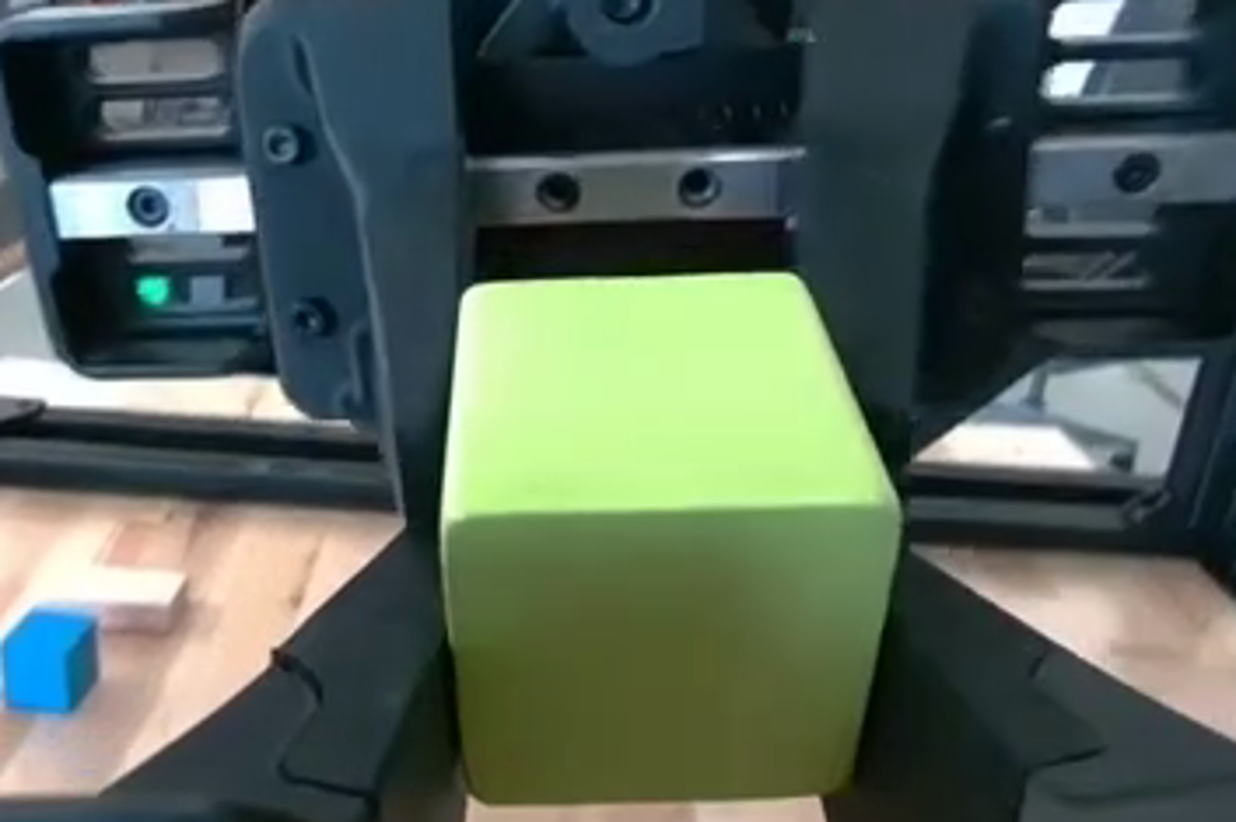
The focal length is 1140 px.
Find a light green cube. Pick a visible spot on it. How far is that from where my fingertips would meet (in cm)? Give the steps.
Where the fingertips would meet: at (630, 572), depth ~ 11.0 cm
Light green cube: at (667, 536), depth ~ 7.1 cm
Ahead = object depth - fingertip depth = 7.1 - 11.0 = -3.9 cm
Right of the fingertips ~ -0.1 cm
Down from the fingertips ~ -0.9 cm
Distance = sqrt(ahead**2 + right**2 + down**2) = sqrt((-3.9)**2 + (-0.1)**2 + (-0.9)**2) = 4.0 cm
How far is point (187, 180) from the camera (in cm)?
16.6
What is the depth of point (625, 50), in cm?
16.0
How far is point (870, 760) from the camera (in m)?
0.084
